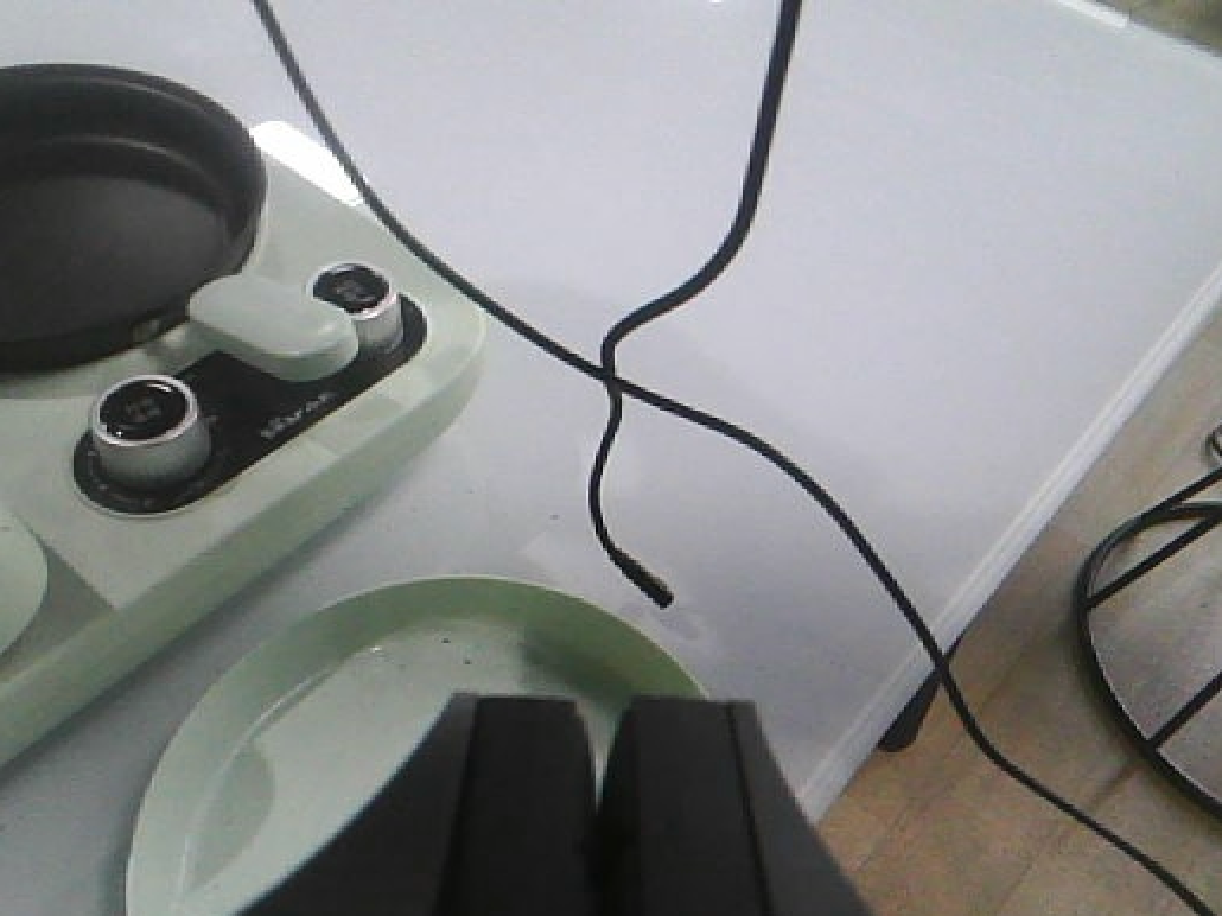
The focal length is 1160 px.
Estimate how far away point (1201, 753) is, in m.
1.346
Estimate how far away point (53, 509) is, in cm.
36.8
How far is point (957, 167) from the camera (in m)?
0.626
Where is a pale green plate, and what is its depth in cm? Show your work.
Pixel: (288, 746)
Endpoints: (135, 833), (613, 617)
Span in pixels = √((613 - 135)² + (833 - 617)²) = 525 px
Actual span ≈ 16.3 cm
Depth = focal length · actual span / span in pixels = 1160 · 16.3 / 525 = 36.0 cm
